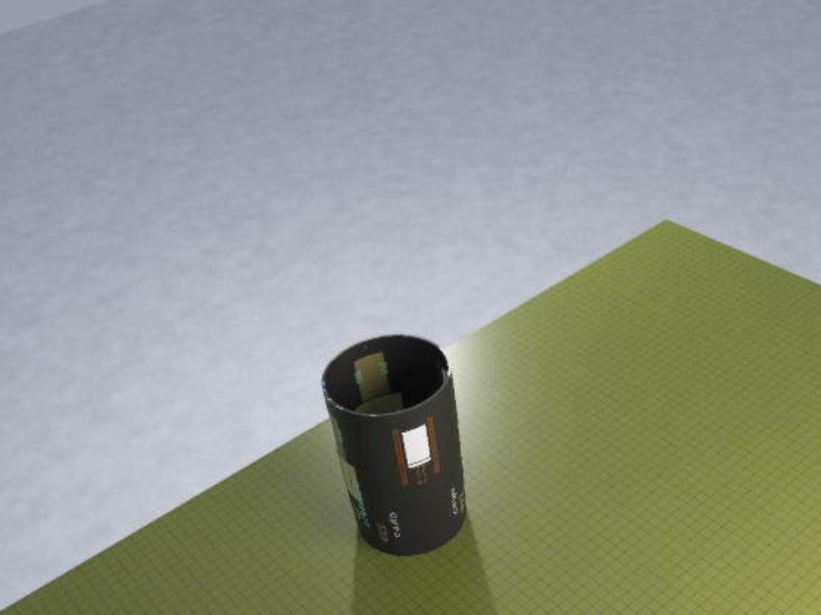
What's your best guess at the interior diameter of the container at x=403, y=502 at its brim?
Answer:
around 11.5cm
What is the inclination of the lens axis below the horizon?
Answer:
around 34°
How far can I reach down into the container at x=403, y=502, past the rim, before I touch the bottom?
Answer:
around 18.2cm
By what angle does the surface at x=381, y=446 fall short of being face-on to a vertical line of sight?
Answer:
around 90°
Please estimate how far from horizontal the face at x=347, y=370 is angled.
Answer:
around 90°
